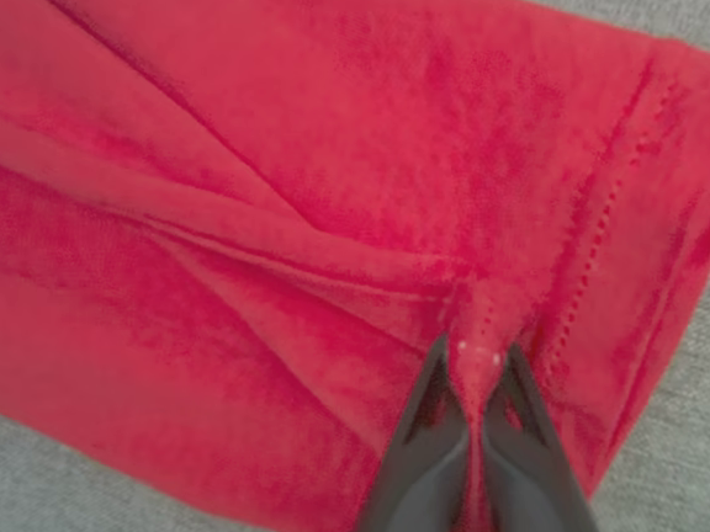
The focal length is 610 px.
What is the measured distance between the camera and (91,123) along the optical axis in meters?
0.14

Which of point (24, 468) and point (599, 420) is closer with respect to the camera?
point (599, 420)

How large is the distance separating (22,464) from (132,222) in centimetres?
6.1

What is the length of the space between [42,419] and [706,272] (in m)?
0.14

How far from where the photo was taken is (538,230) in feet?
0.34

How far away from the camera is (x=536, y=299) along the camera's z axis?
0.331 ft

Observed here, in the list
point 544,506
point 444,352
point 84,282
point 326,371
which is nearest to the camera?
point 544,506

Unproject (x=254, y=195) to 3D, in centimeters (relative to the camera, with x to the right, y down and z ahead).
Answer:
(-1.9, -1.3, 12.2)

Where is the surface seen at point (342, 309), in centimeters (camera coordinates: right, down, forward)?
(-0.2, 0.8, 11.5)

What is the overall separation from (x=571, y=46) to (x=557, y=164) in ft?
0.07

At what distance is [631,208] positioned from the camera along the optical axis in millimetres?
97

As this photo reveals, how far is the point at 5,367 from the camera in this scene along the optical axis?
5.60 inches

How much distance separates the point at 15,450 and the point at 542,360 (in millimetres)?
119

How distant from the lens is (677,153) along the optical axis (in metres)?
0.10

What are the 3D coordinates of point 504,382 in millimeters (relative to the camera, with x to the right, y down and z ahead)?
(22, 18, 89)

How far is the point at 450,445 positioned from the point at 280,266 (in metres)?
0.05

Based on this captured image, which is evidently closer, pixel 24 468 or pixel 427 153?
pixel 427 153

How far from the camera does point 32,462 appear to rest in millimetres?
143

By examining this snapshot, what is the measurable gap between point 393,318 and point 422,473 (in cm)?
4.2

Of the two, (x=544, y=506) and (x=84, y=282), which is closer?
(x=544, y=506)

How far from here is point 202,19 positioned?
13.2 centimetres

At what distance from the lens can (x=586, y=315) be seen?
9.8 centimetres

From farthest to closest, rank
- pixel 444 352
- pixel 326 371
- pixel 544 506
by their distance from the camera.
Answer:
1. pixel 326 371
2. pixel 444 352
3. pixel 544 506
